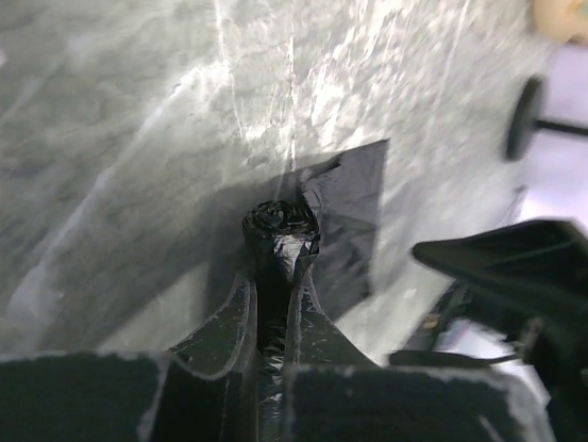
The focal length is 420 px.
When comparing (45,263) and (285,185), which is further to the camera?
(285,185)

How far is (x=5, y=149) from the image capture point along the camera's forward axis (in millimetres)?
98

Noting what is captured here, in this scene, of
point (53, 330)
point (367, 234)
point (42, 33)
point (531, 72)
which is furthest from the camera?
point (531, 72)

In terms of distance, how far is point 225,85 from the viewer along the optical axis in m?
0.144

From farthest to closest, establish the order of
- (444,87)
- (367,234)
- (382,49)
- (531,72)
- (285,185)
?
(531,72) > (444,87) > (367,234) > (382,49) > (285,185)

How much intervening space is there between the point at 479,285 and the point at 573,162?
2.011ft

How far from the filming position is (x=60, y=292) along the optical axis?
119 millimetres

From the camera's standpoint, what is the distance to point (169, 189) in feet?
0.454

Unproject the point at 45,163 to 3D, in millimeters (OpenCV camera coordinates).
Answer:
(-63, -15, 105)

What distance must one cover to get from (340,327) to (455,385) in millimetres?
265

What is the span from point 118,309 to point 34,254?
0.117 ft

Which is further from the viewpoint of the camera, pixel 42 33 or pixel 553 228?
pixel 553 228

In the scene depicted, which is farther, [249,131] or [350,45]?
[350,45]

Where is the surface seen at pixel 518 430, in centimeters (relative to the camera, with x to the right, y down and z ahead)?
(1.7, 1.6, 3.0)

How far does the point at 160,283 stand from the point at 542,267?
0.182 m

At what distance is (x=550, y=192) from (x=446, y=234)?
41.6 centimetres

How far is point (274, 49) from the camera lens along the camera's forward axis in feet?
0.512

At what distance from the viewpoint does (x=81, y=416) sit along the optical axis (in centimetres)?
3.1

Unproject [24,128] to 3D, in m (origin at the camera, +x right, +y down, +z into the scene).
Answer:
(-0.064, -0.022, 0.100)

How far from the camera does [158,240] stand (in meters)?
0.142

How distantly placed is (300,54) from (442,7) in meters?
0.141

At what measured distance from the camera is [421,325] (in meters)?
0.474

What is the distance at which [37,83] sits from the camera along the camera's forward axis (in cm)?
9.9
